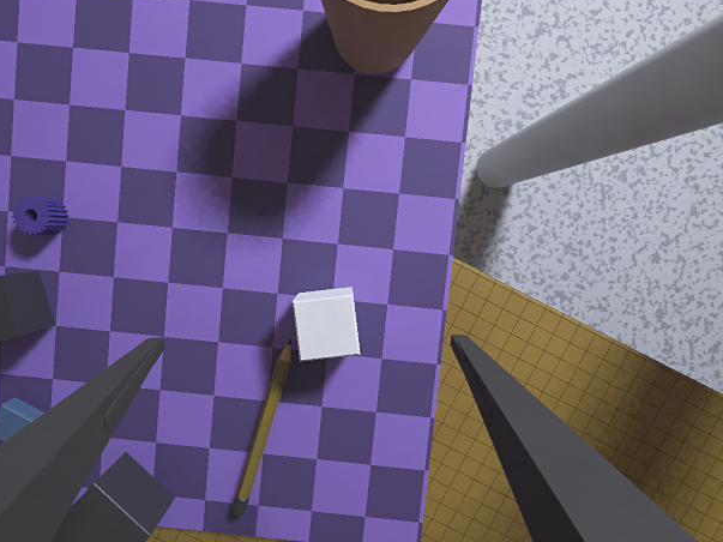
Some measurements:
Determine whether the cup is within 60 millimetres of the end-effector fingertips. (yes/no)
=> no
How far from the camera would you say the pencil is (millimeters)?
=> 282 millimetres
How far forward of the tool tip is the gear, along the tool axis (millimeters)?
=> 132 millimetres
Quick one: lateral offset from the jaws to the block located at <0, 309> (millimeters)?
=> 200 millimetres to the left
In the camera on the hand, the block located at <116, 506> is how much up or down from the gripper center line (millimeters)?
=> 156 millimetres down
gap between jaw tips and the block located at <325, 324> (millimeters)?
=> 100 millimetres
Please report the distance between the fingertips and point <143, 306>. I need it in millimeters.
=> 188 millimetres
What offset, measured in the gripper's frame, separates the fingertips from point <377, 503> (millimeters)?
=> 40 millimetres to the right; 187 millimetres down; 83 millimetres forward
